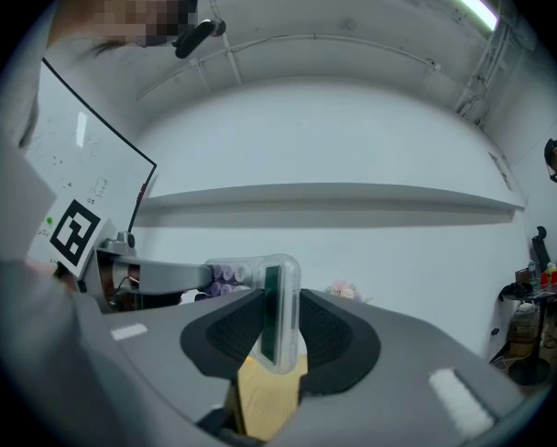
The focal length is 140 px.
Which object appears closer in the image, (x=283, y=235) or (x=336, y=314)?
(x=336, y=314)

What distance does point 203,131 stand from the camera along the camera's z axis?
879 millimetres

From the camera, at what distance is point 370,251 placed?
0.586 m

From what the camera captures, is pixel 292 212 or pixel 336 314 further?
pixel 292 212

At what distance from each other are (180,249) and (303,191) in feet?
2.602

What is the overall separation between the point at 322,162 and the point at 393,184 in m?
0.350

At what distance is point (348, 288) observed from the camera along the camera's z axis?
0.411 m

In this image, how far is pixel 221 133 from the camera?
82.1 cm

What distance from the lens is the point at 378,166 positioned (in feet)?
1.818

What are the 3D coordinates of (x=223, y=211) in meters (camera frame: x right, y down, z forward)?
(-0.326, -0.069, 0.781)

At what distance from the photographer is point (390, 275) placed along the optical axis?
0.528m

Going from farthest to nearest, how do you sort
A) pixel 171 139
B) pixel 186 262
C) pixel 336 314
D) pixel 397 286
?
pixel 171 139 > pixel 186 262 > pixel 397 286 > pixel 336 314

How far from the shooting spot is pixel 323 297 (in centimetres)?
8.7

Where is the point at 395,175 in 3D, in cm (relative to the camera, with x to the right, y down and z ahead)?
(56.5, -23.0, 52.6)

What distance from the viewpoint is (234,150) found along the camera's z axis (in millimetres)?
722

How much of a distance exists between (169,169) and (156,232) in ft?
1.507

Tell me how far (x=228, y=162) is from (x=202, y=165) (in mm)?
178

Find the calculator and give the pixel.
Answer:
[278, 305]
